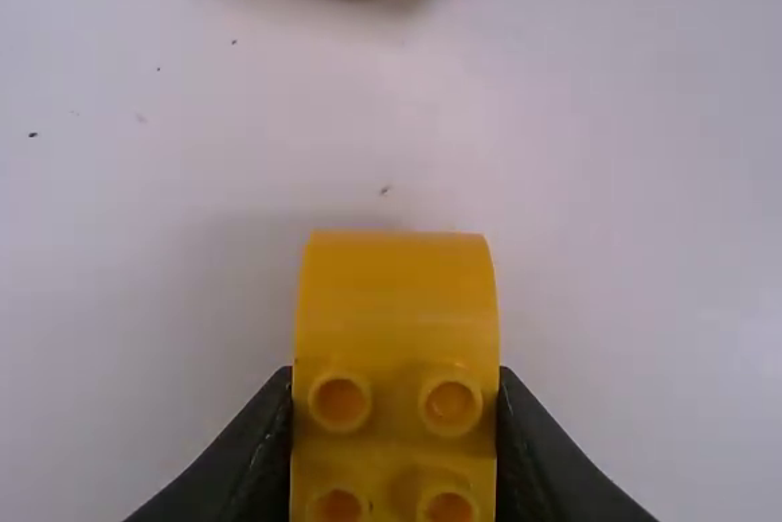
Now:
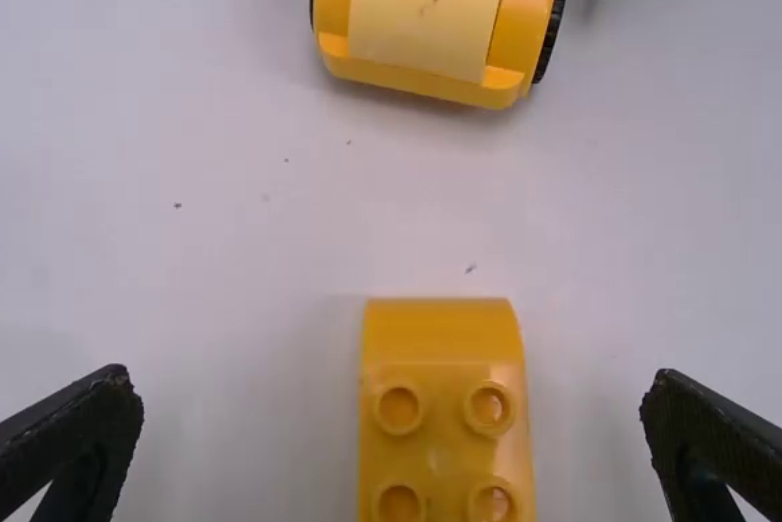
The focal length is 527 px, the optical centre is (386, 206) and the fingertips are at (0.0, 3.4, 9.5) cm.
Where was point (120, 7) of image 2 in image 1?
out of view
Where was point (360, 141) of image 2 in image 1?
[243, 38]
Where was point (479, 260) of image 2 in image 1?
[396, 178]
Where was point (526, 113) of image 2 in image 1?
out of view
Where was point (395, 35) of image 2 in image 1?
out of view
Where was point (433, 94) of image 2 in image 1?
out of view
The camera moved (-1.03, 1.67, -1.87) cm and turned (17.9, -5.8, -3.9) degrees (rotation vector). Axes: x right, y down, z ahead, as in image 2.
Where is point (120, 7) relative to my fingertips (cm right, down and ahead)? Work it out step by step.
In image 1: out of view, so can't triangulate
Estimated depth ≈ 16.2 cm
Right of the camera = (x - centre x) * depth / focal length = (120 - 386) * 16.2 / 527 = -8.2 cm
Down from the camera = (y - centre y) * depth / focal length = (7 - 206) * 16.2 / 527 = -6.1 cm
Offset = (right, down, depth) - fingertips = (-8.2, -6.1, 16.2) - (0.0, 3.4, 9.5) = (-8.2, -9.5, 6.7) cm
Is that point where the fingertips would close? no
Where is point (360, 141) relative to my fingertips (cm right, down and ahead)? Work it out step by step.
In image 1: (243, 38)
Lens distortion: small
Without the rotation = (243, 38) rotated by (-17.9, 5.8, 3.9) degrees = (310, 203)
Shift in y = 203 - 141 = 62 px
Pixels from centre = 203 - 206 = -3 px
Depth = (focal length * move down - pixels from centre * move ahead) / shift = (527 * 1.67 - (-3) * (-1.87)) / 62 = (880.09 - 5.61) / 62 = 874.48 / 62 = 14.1 cm
Right of the camera = (x - centre x) * depth / focal length = (360 - 386) * 14.1 / 527 = -0.7 cm
Down from the camera = (y - centre y) * depth / focal length = (141 - 206) * 14.1 / 527 = -1.7 cm
Offset = (right, down, depth) - fingertips = (-0.7, -1.7, 14.1) - (0.0, 3.4, 9.5) = (-0.7, -5.1, 4.6) cm
Is that point where the fingertips would close? no
